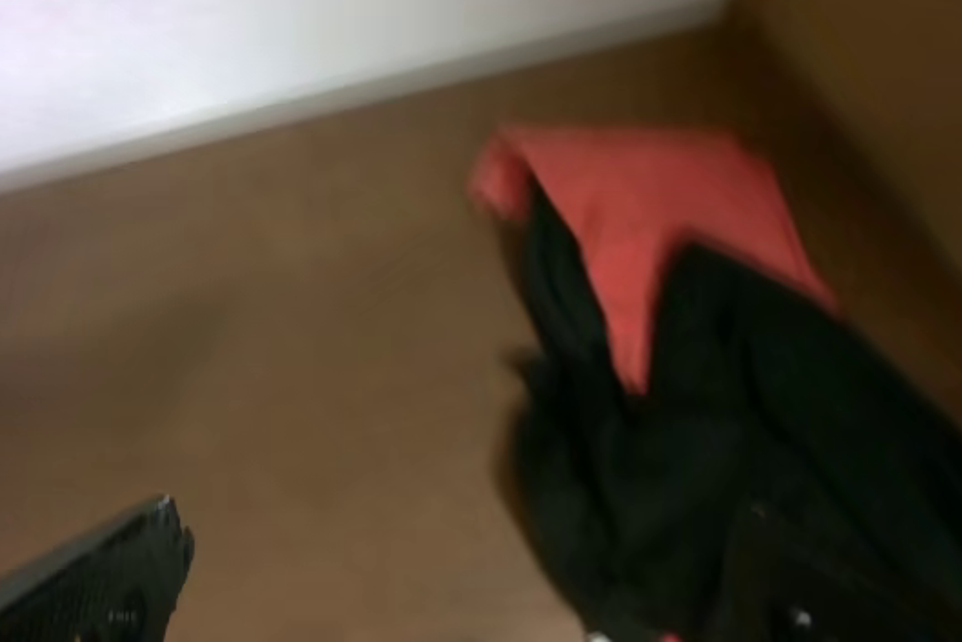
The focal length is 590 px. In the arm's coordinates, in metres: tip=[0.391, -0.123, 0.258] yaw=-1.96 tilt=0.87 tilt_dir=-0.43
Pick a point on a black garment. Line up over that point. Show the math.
Black garment: pixel (781, 422)
Spot straight below the gripper: (434, 573)
Gap right in the image ≈ 0.202 m
Gap up in the image ≈ 0.081 m
Image right, in the arm's axes = (cos(yaw), sin(yaw)) = (cos(-1.96), sin(-1.96)) = (-0.379, -0.925)
Image up, in the arm's axes = (-sin(yaw), cos(yaw)) = (0.925, -0.379)
Move = gap right · image right + gap up · image up = 0.202 · (-0.379, -0.925) + 0.081 · (0.925, -0.379) = (-0.002, -0.218) m
Goal = tip + move = (0.391, -0.123) + (-0.002, -0.218) = (0.389, -0.341) m
Distance to move = √((-0.002)² + (-0.218)²) = 0.218 m
Lined up before the move (within 0.02 m)? 0.218 ≥ 0.02, so no
